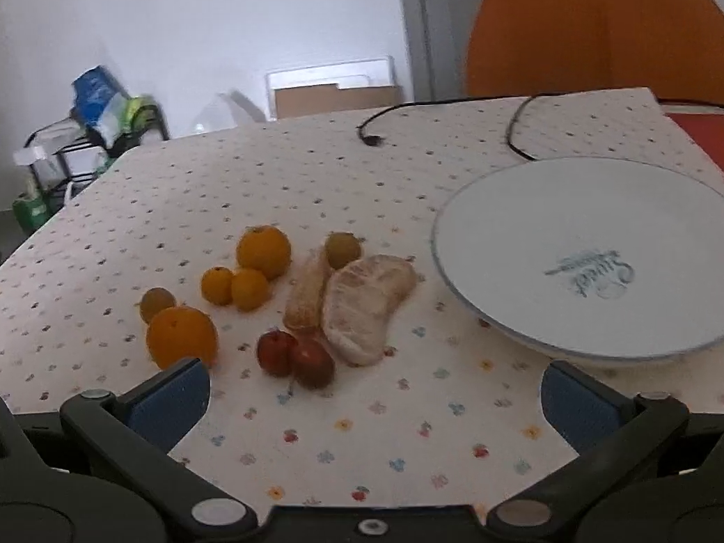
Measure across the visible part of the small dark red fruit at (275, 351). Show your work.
Real span ~ 2.6 cm
Edges: (271, 375), (279, 330)
Span in pixels = sqrt((279 - 271)**2 + (375 - 330)**2) = 46 px
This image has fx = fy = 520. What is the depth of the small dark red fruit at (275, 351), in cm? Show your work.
Depth = focal length * real span / span in pixels = 520 * 2.6 / 46 = 29.4 cm
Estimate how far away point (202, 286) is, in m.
0.342
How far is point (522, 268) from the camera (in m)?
0.321
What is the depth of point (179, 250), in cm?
41.6
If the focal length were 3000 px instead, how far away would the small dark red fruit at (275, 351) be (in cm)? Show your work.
Depth = focal length * real span / span in pixels = 3000 * 2.6 / 46 = 169.6 cm
